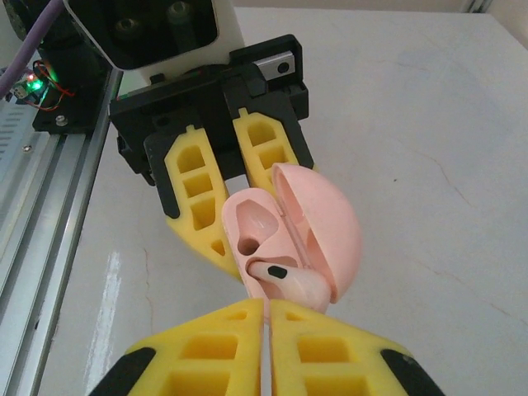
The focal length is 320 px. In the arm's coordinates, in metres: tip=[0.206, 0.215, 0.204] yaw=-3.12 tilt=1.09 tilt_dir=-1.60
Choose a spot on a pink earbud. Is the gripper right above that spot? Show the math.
Pink earbud: pixel (305, 288)
Going straight down, the gripper lands at: (242, 386)
Offset right in the image ≈ 0.010 m
Offset up in the image ≈ 0.005 m
Image right, in the arm's axes = (cos(yaw), sin(yaw)) = (cos(-3.12), sin(-3.12)) = (-1.000, -0.022)
Image up, in the arm's axes = (-sin(yaw), cos(yaw)) = (0.022, -1.000)
Move = offset right * image right + offset up * image up = 0.010 * (-1.000, -0.022) + 0.005 * (0.022, -1.000) = (-0.010, -0.005) m
Target = tip + move = (0.206, 0.215) + (-0.010, -0.005) = (0.196, 0.210) m
Distance to move = sqrt((-0.010)^2 + (-0.005)^2) = 0.011 m
Lined up (within 0.02 m)? 0.011 < 0.02, so yes
